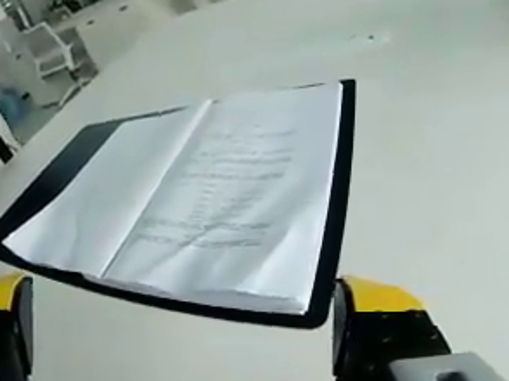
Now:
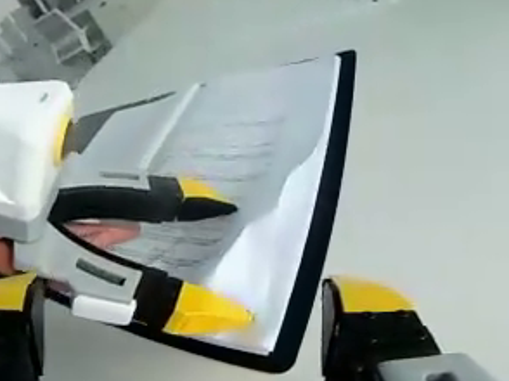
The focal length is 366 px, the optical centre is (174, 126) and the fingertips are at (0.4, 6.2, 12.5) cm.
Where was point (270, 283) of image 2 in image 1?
[288, 275]
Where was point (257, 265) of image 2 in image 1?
[275, 258]
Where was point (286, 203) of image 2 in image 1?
[302, 204]
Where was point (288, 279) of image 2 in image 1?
[306, 272]
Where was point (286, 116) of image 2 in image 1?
[298, 131]
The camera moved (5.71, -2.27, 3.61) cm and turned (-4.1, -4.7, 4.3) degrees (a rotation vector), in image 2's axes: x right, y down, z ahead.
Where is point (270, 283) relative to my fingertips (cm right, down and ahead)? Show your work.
In image 1: (288, 275)
Lens distortion: too large to triangulate
Estimated depth ~ 19.8 cm
Right of the camera ~ 5.7 cm
Down from the camera ~ 9.3 cm
From the fingertips = (right, down, depth) - fingertips = (5.7, 9.3, 19.8) - (0.4, 6.2, 12.5) = (5.3, 3.1, 7.3) cm
Is that point where the fingertips would close? no
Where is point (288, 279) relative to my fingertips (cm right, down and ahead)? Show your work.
In image 1: (306, 272)
Lens distortion: too large to triangulate
Estimated depth ~ 19.6 cm
Right of the camera ~ 6.7 cm
Down from the camera ~ 9.1 cm
From the fingertips = (right, down, depth) - fingertips = (6.7, 9.1, 19.6) - (0.4, 6.2, 12.5) = (6.3, 2.9, 7.1) cm
Is that point where the fingertips would close? no
